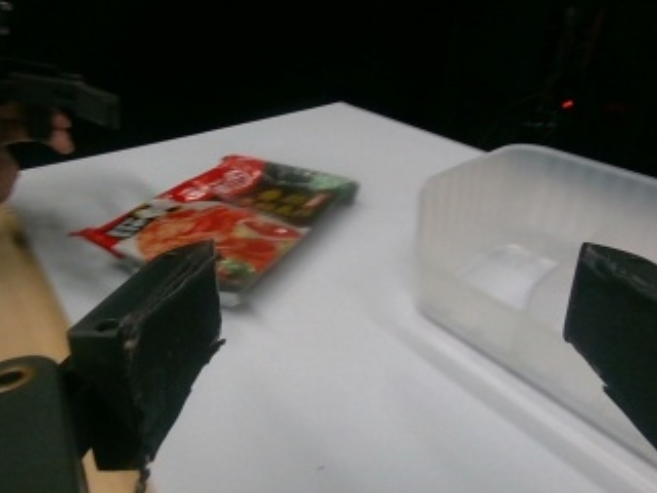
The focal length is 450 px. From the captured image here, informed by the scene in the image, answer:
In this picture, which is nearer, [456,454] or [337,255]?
[456,454]

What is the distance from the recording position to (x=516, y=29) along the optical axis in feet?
4.880

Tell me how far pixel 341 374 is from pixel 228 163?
0.916ft

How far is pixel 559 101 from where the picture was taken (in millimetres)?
2028

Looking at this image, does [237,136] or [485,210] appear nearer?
[485,210]

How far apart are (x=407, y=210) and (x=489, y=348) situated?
0.202 metres

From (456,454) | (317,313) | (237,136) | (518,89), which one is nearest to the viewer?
(456,454)

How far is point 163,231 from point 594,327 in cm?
31.2

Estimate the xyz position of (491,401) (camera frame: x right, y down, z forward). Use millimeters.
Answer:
(95, 90, 253)

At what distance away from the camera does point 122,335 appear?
2.67 inches

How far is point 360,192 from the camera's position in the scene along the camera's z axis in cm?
48.2

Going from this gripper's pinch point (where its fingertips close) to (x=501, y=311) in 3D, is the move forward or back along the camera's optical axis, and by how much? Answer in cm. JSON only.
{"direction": "forward", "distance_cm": 13.6}

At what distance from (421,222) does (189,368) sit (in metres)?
0.229

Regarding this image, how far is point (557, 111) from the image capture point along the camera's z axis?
1.955 meters

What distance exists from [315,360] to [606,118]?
7.395ft

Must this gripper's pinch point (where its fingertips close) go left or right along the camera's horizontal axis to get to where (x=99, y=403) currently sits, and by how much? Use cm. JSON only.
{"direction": "left", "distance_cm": 5.0}

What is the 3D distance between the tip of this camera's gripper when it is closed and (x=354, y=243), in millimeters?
284

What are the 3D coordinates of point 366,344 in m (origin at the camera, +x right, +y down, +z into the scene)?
(0.025, 0.064, 0.293)

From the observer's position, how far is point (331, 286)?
345 mm

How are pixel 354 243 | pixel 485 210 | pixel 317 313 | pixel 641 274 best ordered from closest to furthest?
pixel 641 274, pixel 317 313, pixel 485 210, pixel 354 243

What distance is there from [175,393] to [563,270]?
25.0 centimetres

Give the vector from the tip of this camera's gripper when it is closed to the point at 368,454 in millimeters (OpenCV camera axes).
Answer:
(7, 99, 116)

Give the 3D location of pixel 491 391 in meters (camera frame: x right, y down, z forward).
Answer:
(0.097, 0.086, 0.260)

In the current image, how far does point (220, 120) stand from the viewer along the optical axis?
1297mm

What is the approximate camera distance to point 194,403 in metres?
0.257

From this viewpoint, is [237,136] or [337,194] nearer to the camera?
[337,194]

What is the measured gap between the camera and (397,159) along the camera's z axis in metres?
0.560
